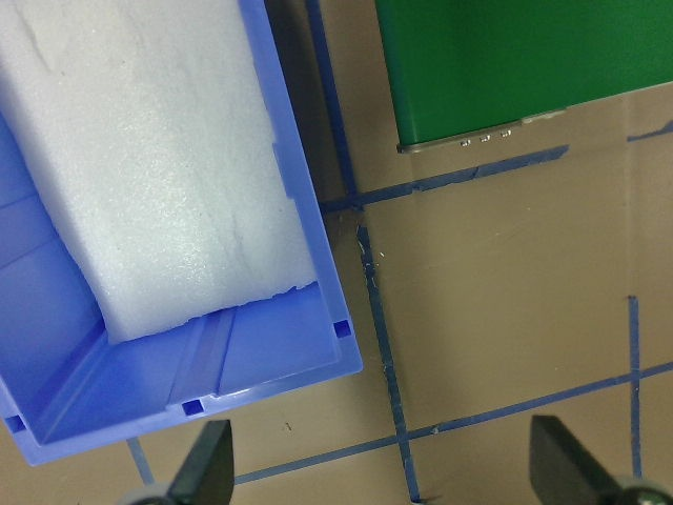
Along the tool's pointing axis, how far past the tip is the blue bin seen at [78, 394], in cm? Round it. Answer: 15 centimetres.
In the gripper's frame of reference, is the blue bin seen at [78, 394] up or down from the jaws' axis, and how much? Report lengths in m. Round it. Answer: Down by 0.05 metres.
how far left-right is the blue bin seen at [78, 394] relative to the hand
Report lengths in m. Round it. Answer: Left by 0.18 metres.
